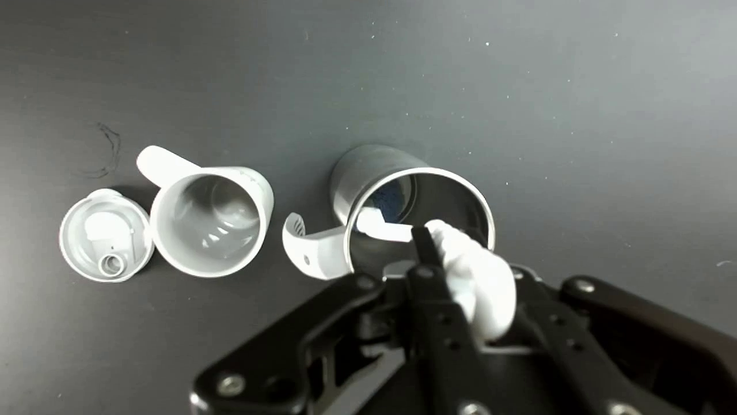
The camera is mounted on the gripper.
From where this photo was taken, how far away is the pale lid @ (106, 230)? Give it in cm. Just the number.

42.3

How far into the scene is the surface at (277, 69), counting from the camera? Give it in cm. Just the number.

42.6

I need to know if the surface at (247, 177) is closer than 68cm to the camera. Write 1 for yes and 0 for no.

1

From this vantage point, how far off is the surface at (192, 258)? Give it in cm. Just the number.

33.8

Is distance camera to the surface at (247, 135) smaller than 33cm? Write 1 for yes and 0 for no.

0

